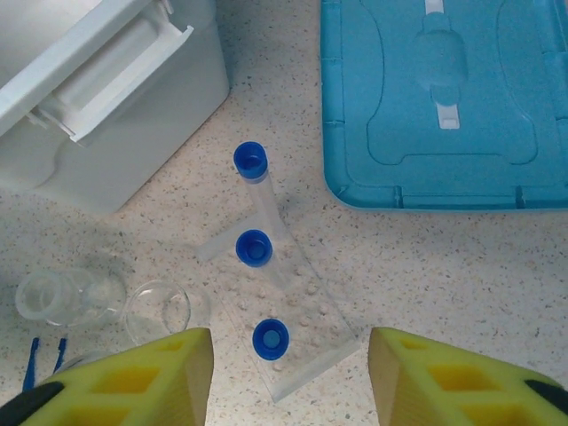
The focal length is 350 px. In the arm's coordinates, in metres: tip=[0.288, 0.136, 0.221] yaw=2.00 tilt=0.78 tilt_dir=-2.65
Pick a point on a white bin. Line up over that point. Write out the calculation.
White bin: at (109, 82)
Where the gripper would land: (297, 341)
Error right in the picture ≈ -0.110 m
Error up in the picture ≈ 0.146 m
Picture right, in the arm's axes = (cos(yaw), sin(yaw)) = (cos(2.00), sin(2.00)) = (-0.416, 0.909)
Picture up, in the arm's axes = (-sin(yaw), cos(yaw)) = (-0.909, -0.416)
Move = error right × picture right + error up × picture up = -0.110 × (-0.416, 0.909) + 0.146 × (-0.909, -0.416) = (-0.087, -0.161) m
Goal = tip + move = (0.288, 0.136) + (-0.087, -0.161) = (0.201, -0.025) m
Distance to move = √((-0.087)² + (-0.161)²) = 0.183 m
Lined up to begin with (within 0.02 m)? 0.183 ≥ 0.02, so no
